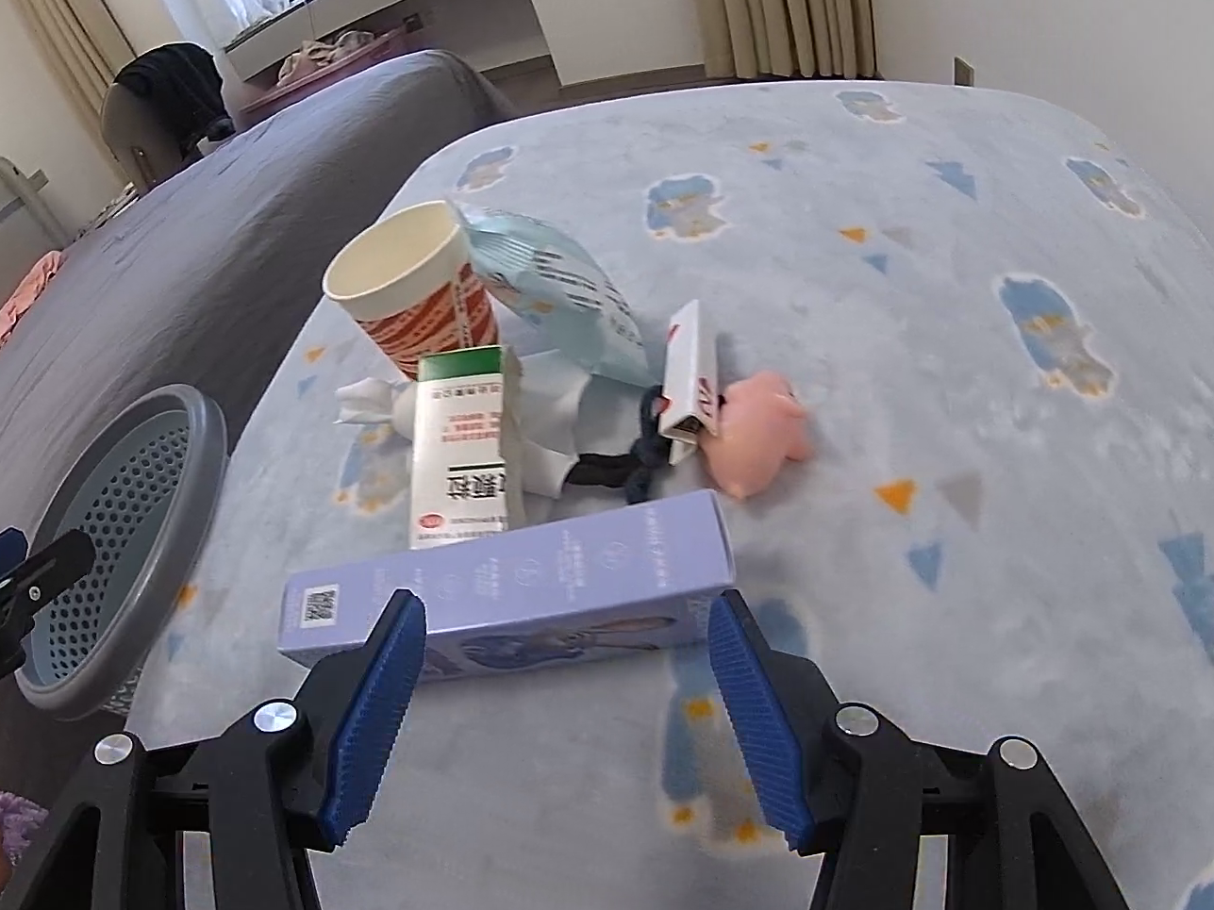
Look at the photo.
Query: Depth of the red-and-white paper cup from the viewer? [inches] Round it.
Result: 9 inches
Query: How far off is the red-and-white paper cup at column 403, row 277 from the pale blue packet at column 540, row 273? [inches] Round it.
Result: 2 inches
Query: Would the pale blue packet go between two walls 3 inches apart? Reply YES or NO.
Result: YES
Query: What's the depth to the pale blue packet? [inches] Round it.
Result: 8 inches
